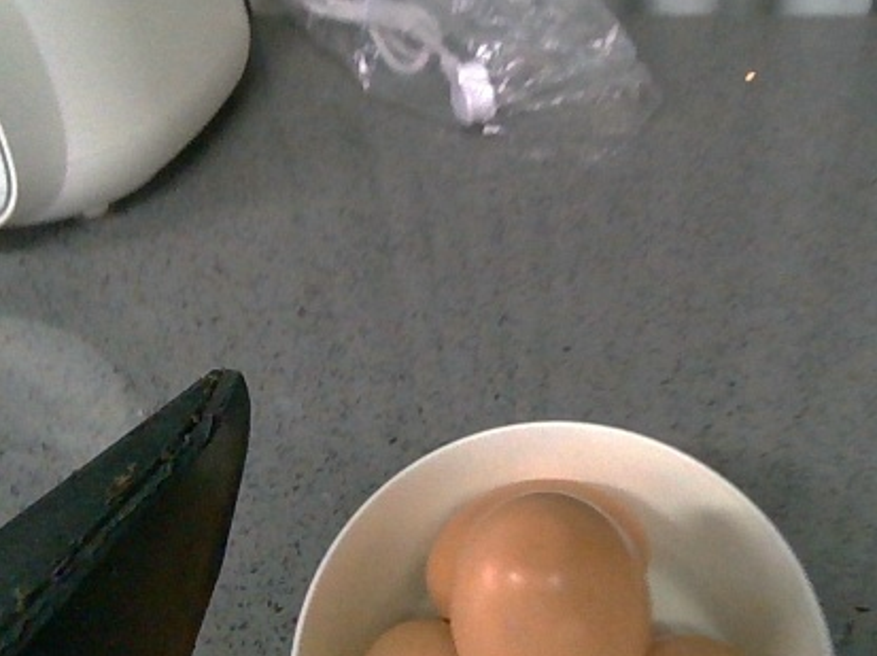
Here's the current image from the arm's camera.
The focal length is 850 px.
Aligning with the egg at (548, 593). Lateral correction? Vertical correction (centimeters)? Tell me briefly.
Correction is 0.0 cm left and 7.6 cm down.
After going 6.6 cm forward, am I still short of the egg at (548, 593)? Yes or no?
no
